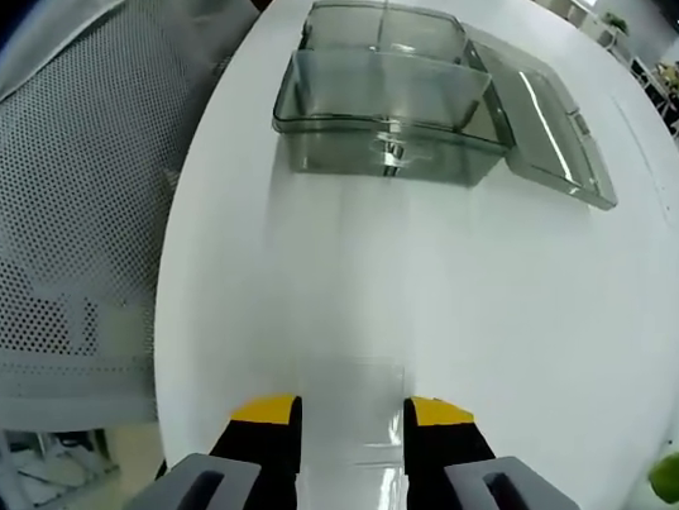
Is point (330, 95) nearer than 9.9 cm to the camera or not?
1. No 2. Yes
1

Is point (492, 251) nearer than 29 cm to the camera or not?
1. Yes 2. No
1

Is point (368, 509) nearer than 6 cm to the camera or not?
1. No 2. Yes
1

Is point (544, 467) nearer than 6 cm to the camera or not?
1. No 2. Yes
1

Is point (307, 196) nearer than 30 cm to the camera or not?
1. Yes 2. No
1

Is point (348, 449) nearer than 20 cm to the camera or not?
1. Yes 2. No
1

